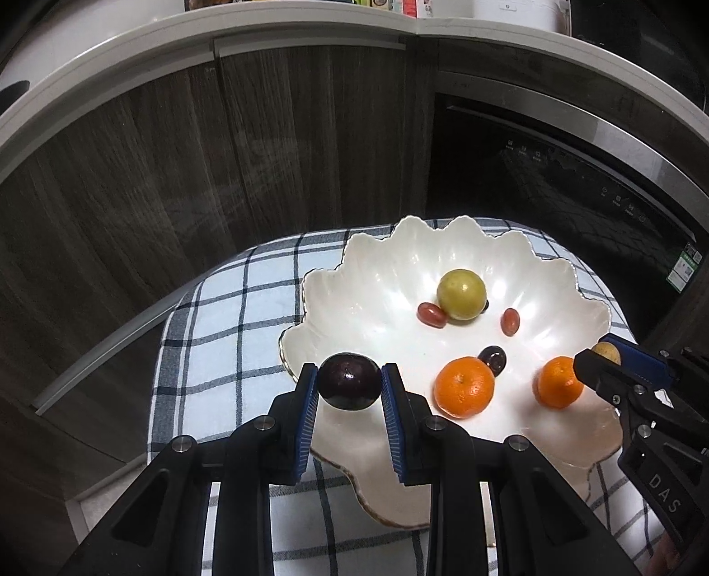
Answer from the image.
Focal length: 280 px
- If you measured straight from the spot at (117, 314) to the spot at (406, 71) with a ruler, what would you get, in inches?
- 26.5 in
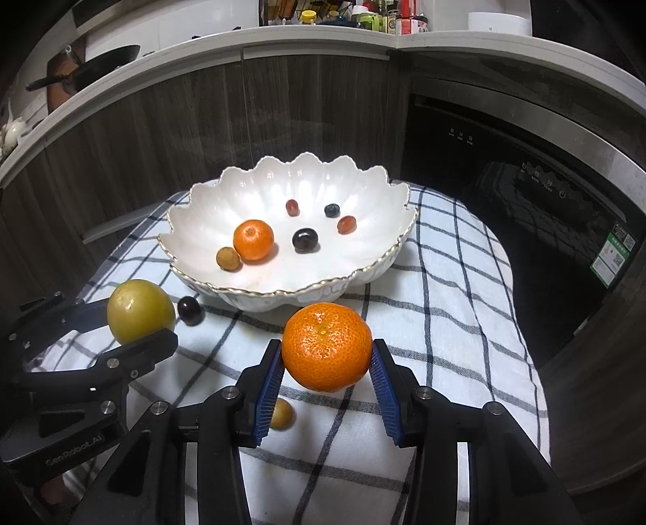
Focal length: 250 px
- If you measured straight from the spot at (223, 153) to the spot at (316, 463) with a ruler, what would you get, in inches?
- 24.1 in
